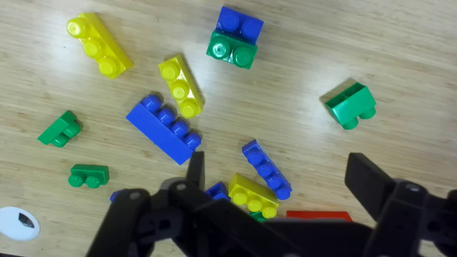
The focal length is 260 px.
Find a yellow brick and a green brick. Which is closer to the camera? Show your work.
Yellow brick: at (175, 73), depth ≈ 38.3 cm
Green brick: at (230, 50), depth ≈ 34.0 cm
Comparison: 34.0 < 38.3
Closer: green brick
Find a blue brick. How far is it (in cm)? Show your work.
Position in the image: (238, 25)
Endpoints: (219, 17), (259, 33)
Size in the image = sqrt((259 - 219)^2 + (33 - 17)^2) = 43 px
True size ≈ 5.9 cm
Depth = focal length * true size / size in the image = 260 * 5.9 / 43 = 35.7 cm
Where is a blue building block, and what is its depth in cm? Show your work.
Position in the image: (178, 142)
Endpoints: (153, 142), (174, 118)
Size in the image = sqrt((174 - 153)^2 + (142 - 118)^2) = 32 px
True size ≈ 5.5 cm
Depth = focal length * true size / size in the image = 260 * 5.5 / 32 = 44.7 cm
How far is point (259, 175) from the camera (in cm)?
51.3
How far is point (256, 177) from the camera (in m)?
0.51
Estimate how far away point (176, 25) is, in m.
0.41
